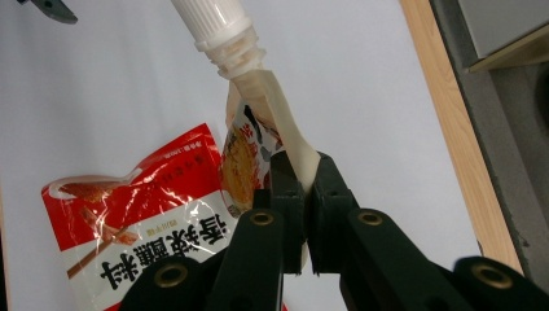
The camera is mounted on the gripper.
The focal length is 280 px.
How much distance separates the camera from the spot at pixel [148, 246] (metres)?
~0.249 m.
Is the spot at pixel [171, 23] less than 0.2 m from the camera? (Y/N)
N.
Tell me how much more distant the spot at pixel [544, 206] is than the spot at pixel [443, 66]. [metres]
~0.834 m.
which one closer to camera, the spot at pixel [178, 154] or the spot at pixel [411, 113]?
The spot at pixel [178, 154].
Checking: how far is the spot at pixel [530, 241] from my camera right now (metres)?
~1.208 m.
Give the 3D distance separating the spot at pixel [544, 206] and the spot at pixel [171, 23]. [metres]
~1.707 m.
